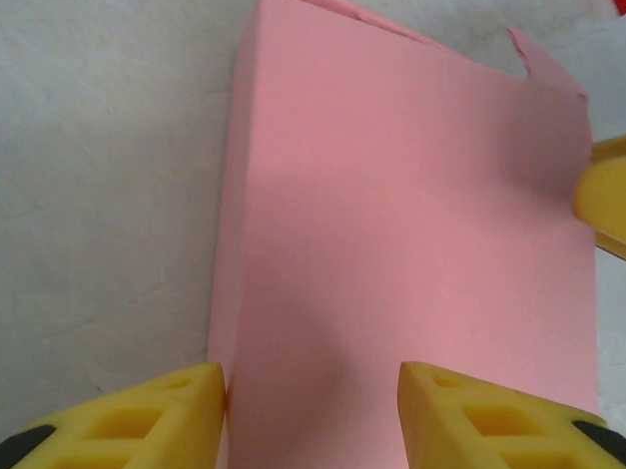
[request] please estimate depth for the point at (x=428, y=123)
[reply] Estimated at 12.2 centimetres.
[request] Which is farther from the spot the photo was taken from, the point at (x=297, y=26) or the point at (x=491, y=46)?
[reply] The point at (x=491, y=46).
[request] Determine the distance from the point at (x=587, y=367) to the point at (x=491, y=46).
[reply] I get 17.6 centimetres.
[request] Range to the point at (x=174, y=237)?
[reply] That's 12.7 centimetres.
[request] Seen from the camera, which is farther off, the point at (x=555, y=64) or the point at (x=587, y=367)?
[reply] The point at (x=555, y=64) is further away.
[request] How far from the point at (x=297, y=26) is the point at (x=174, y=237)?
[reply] Roughly 7.4 centimetres.
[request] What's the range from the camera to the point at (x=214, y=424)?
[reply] Depth: 8.3 centimetres.
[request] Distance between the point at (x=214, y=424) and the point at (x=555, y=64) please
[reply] ~28.6 centimetres
